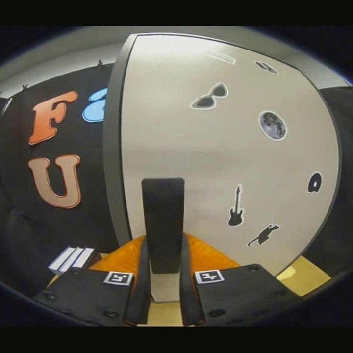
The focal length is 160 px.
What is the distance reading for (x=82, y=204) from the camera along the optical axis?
607 mm

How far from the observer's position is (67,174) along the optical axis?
57.6 cm

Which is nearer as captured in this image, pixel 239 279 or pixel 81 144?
pixel 239 279

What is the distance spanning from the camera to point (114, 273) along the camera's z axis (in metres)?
0.071

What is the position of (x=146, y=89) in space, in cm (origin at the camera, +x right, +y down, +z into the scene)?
(-3.0, -11.0, 15.0)

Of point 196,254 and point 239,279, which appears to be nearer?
point 239,279

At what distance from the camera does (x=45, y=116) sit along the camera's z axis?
0.554m

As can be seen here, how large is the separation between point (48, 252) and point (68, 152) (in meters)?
0.694

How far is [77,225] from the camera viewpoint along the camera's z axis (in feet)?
2.043

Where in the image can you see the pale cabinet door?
[219,161]

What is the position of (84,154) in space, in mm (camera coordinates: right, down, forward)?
(-382, -109, 585)

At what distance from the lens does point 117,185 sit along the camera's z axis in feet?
0.516

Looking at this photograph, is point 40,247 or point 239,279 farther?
point 40,247

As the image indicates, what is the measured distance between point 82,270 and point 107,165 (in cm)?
11.8

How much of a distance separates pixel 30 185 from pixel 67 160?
31.1 centimetres

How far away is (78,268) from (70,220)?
726mm

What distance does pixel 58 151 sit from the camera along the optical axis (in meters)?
0.565

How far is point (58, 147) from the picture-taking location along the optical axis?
1.853ft
